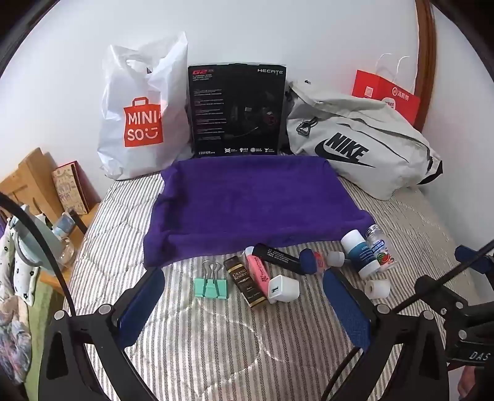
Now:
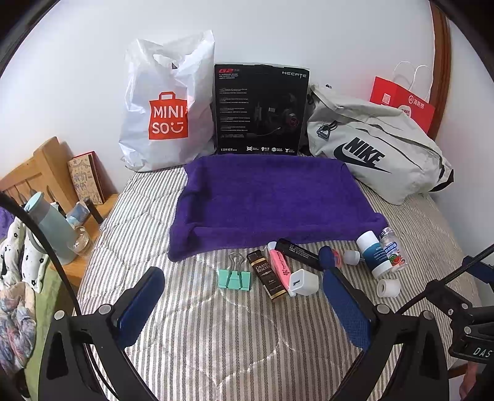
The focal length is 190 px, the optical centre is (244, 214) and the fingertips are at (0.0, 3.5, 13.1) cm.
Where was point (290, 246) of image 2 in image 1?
[268, 251]
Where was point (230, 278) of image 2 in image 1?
[206, 286]
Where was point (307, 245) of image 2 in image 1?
[287, 248]
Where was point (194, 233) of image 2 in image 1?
[168, 241]
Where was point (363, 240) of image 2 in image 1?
[348, 240]
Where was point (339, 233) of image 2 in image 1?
[322, 234]
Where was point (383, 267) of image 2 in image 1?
[371, 267]
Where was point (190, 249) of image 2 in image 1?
[165, 258]
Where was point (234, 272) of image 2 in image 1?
[210, 281]
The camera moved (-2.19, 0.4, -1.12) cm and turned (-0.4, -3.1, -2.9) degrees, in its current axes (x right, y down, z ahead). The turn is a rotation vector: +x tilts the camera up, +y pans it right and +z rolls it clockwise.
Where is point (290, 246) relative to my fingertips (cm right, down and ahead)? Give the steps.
Same point in image 1: (268, 251)
Lens distortion: too large to triangulate
Estimated depth ≈ 26.4 cm
Right of the camera ≈ 6.7 cm
Down from the camera ≈ 4.7 cm
Offset = (right, down, depth) - fingertips = (6.7, 4.7, 26.4) - (0.0, 3.5, 13.1) = (6.7, 1.2, 13.3) cm
Would the fingertips close on that exact spot? no
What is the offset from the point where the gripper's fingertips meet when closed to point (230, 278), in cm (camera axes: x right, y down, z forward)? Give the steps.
Same point in image 1: (206, 286)
Lens distortion: too large to triangulate
Estimated depth ≈ 23.8 cm
Right of the camera ≈ -1.8 cm
Down from the camera ≈ 8.4 cm
Offset = (right, down, depth) - fingertips = (-1.8, 8.4, 23.8) - (0.0, 3.5, 13.1) = (-1.8, 4.9, 10.7) cm
Would the fingertips close on that exact spot? no
